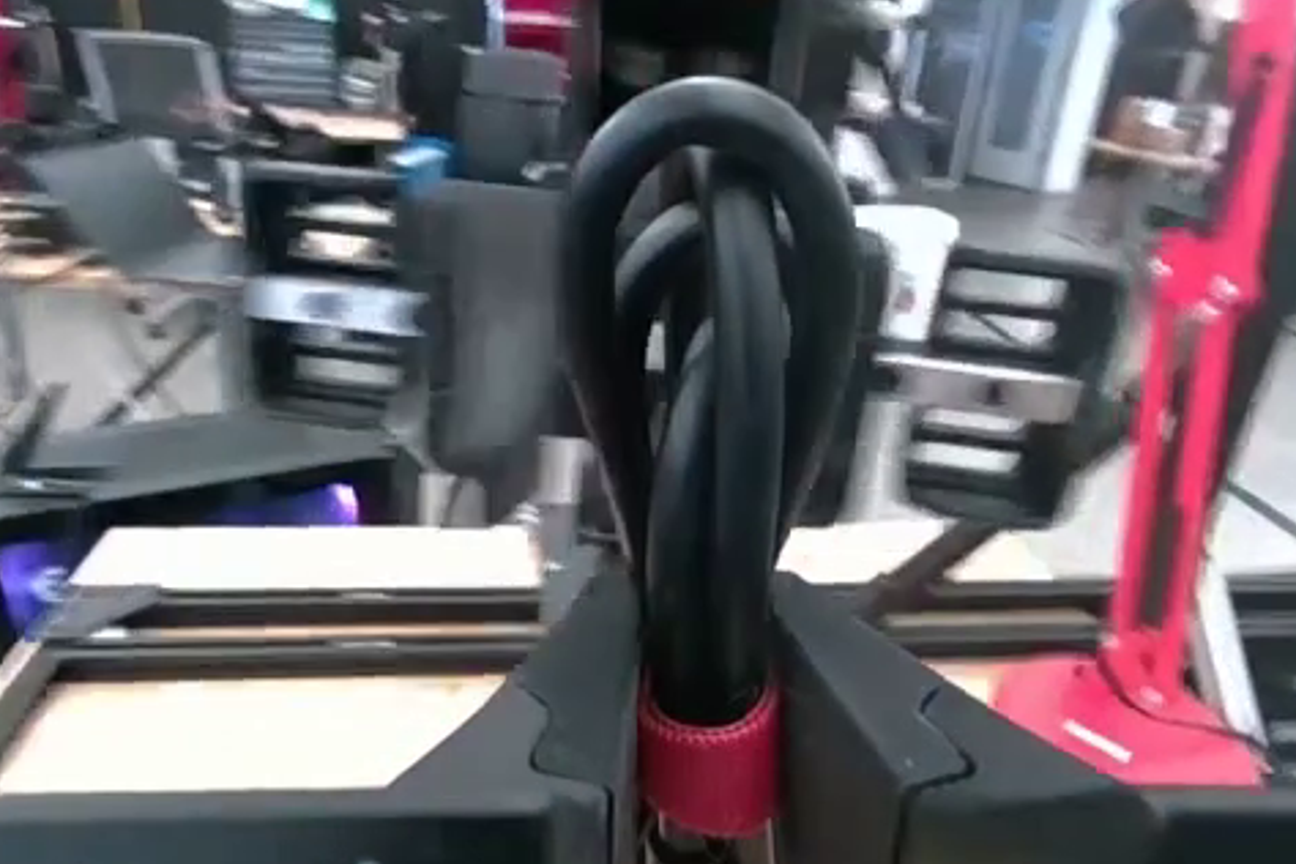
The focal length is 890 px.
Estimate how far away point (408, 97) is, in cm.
439.2
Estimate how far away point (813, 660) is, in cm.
7.9
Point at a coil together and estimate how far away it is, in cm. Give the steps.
Position in the image: (734, 269)
Opposite edges: (710, 77), (710, 725)
Size in pixels = 725 − 77 = 648 px
Actual size ≈ 6.2 cm
Distance from the camera = focal length × actual size ÷ size in pixels = 890 × 6.2 ÷ 648 = 8.5 cm
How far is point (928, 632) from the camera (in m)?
0.623
